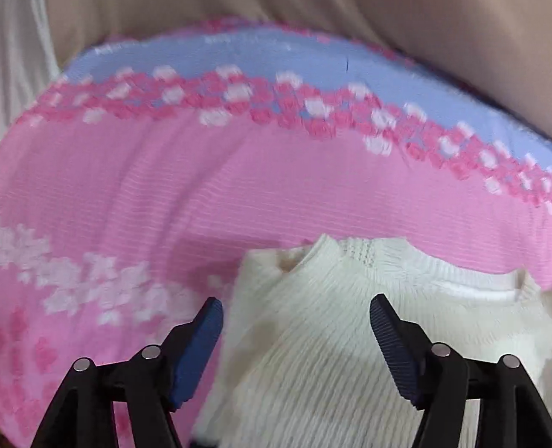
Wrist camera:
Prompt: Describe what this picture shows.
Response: Black gripper fingers are over a crumpled white fabric item lying on a pink cover with a floral pattern and a blue band.

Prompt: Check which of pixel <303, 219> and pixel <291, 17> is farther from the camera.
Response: pixel <291, 17>

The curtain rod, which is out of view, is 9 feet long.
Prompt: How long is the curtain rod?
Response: 9 feet

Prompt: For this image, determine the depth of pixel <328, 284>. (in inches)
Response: 7.7

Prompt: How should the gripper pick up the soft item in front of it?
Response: Pinch a raised fold and lift gently

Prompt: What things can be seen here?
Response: White fabric, pink floral cover, black gripper fingers

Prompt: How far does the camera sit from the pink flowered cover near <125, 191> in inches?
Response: 8.8

